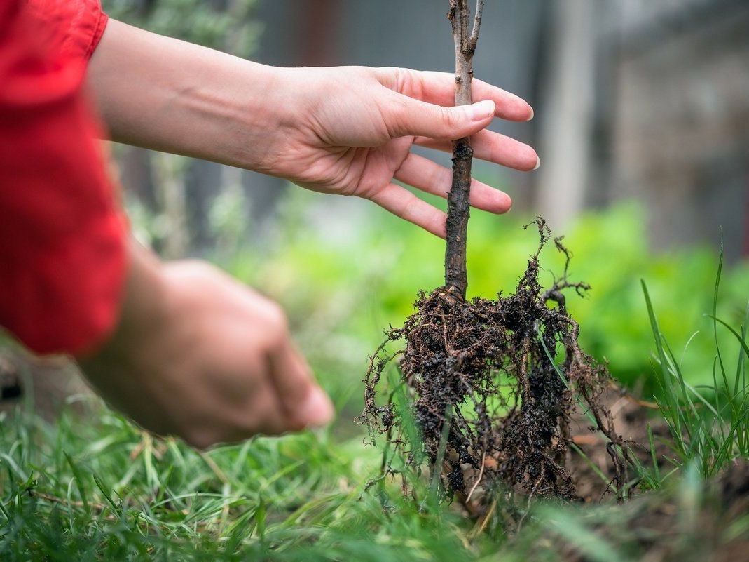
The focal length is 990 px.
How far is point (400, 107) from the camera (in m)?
0.67
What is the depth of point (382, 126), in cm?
67.9
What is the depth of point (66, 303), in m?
0.49
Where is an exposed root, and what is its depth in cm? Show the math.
Pixel: (494, 389)
Edge pixels: (368, 386), (601, 391)
Span in pixels = sqrt((601 - 368)^2 + (391 - 386)^2) = 233 px
Actual span: about 14.5 cm
Depth = focal length * actual span / span in pixels = 990 * 14.5 / 233 = 61.6 cm
